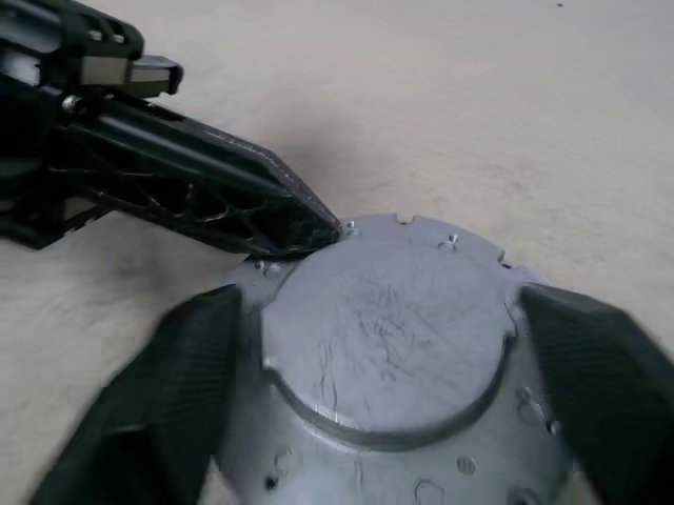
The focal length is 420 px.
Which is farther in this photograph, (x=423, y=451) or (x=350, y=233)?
(x=350, y=233)

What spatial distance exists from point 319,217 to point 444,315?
0.040m

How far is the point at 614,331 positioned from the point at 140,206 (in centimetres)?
10.6

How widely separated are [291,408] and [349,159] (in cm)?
13.2

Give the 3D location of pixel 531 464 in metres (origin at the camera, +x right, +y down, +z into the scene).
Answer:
(0.038, 0.040, 0.078)

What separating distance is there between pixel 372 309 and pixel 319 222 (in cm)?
2.7

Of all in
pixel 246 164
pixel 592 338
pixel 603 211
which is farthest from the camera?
pixel 603 211

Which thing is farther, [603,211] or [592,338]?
[603,211]

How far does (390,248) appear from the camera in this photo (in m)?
0.107

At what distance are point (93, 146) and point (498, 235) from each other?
0.137m

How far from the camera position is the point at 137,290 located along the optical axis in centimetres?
14.2

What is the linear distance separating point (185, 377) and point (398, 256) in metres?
0.060

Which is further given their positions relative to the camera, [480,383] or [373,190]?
[373,190]

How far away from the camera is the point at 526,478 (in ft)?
0.253

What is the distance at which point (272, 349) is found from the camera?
0.295ft

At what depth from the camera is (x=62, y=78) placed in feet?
0.300

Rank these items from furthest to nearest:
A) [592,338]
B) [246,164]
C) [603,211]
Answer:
[603,211]
[246,164]
[592,338]

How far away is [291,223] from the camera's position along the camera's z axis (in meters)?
0.109

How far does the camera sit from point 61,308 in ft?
0.451

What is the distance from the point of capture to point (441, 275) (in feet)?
0.332

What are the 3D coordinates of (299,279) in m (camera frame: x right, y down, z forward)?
(-0.007, 0.006, 0.102)

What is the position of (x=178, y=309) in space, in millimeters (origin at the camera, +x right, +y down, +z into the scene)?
(-28, 11, 77)

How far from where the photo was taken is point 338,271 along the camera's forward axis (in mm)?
103
